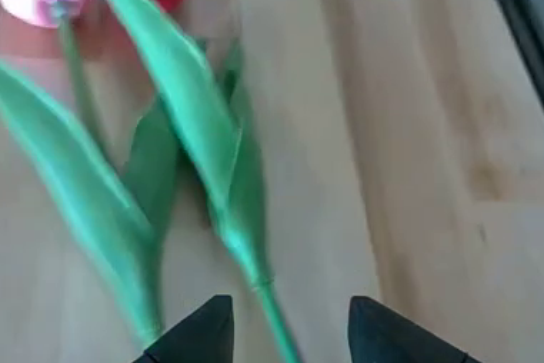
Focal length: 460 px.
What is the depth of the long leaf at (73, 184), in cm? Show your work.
Actual size ≈ 1.7 cm
Edge pixels: (54, 198), (106, 163)
Size in the image = √((106 − 54)² + (198 − 163)²) = 63 px
Depth = focal length × actual size ÷ size in the image = 460 × 1.7 ÷ 63 = 12.4 cm
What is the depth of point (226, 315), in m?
0.092
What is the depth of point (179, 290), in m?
0.131
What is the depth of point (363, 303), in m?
0.100
